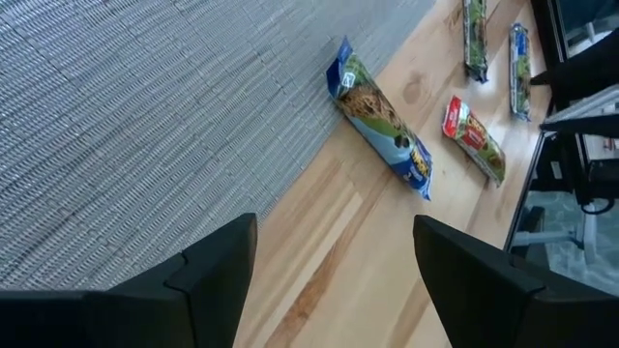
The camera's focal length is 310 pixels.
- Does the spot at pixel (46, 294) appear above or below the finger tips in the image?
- Below.
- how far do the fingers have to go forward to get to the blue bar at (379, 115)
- About 10.3 centimeters.
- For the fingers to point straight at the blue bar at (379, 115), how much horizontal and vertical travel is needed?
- Right 3.2 centimeters; up 2.4 centimeters.
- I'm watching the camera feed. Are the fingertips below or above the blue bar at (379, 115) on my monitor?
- Below.
